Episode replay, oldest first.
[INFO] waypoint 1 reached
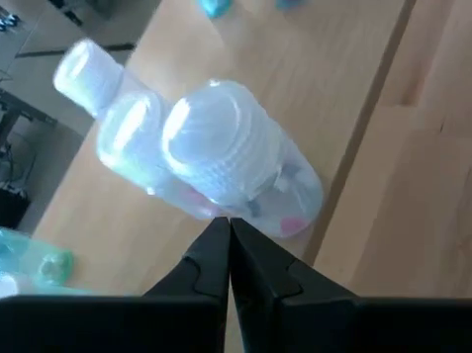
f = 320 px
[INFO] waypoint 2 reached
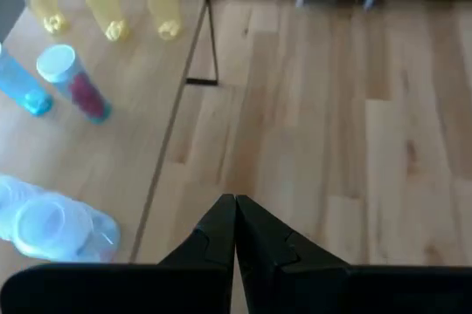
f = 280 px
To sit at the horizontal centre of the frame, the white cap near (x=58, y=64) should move right.
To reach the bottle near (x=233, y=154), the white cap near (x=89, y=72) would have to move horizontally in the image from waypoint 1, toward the right.
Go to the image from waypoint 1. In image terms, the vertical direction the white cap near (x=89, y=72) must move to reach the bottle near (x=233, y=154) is down.
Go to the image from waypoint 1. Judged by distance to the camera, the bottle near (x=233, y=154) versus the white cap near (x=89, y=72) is closer.
